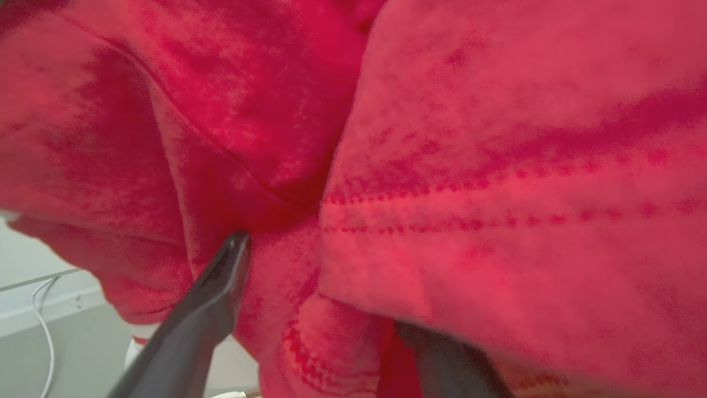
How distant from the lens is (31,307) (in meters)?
0.55

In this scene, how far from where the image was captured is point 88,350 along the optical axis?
0.54 meters

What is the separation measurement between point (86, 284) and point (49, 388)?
0.649 ft

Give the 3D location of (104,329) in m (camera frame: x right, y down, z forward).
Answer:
(-0.472, 0.249, 0.581)

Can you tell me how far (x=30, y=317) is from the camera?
1.779ft

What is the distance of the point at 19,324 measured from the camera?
0.53 metres

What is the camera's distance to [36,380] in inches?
18.01

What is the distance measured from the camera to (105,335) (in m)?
0.57

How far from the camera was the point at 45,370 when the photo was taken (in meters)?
0.48

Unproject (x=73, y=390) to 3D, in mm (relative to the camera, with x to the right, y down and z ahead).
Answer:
(-443, 306, 473)

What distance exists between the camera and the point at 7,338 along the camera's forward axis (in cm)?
50.5

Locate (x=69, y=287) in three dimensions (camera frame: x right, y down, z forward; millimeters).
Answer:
(-557, 176, 591)

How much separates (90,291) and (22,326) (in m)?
0.12

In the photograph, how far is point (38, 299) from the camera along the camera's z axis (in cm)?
56.3
